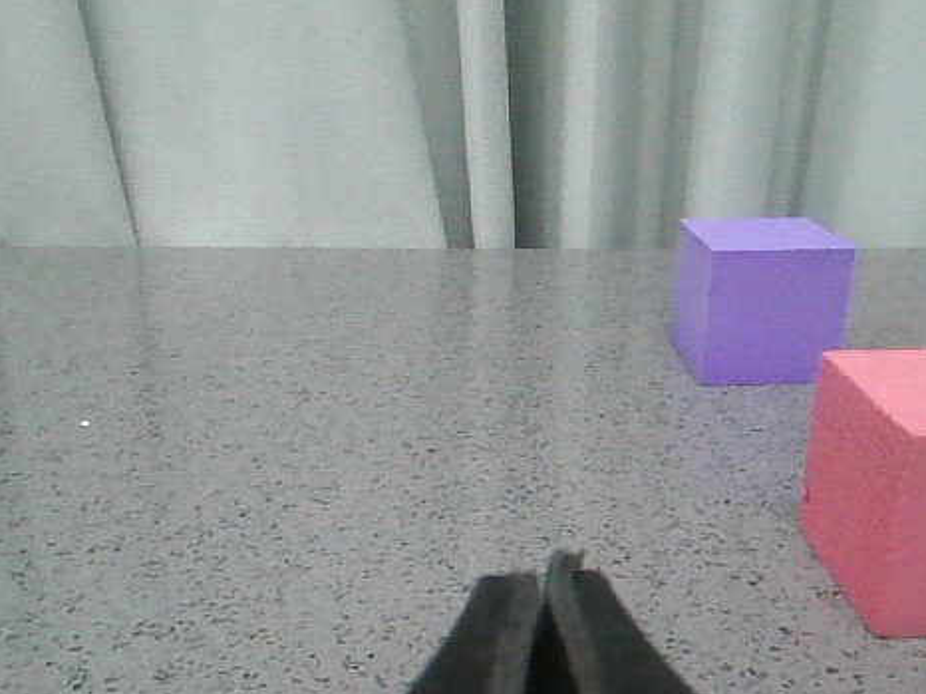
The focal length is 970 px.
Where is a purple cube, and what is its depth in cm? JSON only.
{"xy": [764, 285], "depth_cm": 40.4}
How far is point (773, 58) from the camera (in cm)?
61.6
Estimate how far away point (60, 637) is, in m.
0.254
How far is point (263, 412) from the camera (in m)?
0.389
